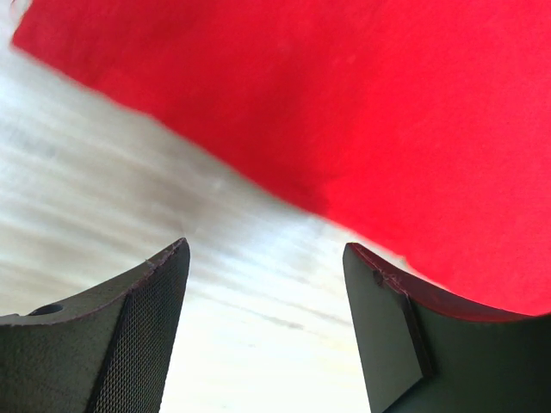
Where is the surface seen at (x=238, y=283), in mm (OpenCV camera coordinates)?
(-20, 39, 175)

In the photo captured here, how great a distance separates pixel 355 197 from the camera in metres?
0.174

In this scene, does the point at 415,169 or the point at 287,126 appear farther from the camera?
the point at 415,169

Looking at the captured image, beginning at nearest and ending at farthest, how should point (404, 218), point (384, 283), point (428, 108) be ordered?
point (384, 283) < point (428, 108) < point (404, 218)

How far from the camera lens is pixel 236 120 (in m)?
0.143

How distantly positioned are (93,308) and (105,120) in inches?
3.26

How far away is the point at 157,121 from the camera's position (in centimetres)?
13.5

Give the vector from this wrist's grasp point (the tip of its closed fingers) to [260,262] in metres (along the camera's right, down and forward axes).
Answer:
(-0.005, 0.010, 0.025)

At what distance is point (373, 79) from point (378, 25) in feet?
0.072

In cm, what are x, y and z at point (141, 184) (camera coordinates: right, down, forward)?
(-5.7, -1.0, 14.3)

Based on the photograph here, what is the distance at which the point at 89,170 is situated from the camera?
135 millimetres

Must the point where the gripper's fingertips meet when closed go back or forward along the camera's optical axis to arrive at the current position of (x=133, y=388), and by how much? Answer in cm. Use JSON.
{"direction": "back", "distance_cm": 6.1}

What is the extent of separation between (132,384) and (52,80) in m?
0.107

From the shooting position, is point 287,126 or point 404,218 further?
point 404,218

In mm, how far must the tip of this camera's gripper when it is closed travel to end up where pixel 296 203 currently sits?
30

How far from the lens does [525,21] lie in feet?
0.536

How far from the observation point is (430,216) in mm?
193

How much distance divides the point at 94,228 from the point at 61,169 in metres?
0.028

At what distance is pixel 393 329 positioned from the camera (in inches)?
3.56

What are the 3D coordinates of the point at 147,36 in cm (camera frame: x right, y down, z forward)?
(-4.7, -6.3, 12.3)

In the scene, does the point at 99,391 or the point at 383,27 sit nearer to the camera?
the point at 99,391

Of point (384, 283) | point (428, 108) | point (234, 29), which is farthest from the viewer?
point (428, 108)

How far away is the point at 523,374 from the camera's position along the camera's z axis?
50 mm

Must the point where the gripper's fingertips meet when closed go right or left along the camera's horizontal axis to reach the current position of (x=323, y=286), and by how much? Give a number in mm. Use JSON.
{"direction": "right", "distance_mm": 30}

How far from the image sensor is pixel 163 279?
0.112 metres

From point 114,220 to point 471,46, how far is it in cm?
18.4

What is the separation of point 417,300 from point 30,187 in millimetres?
143
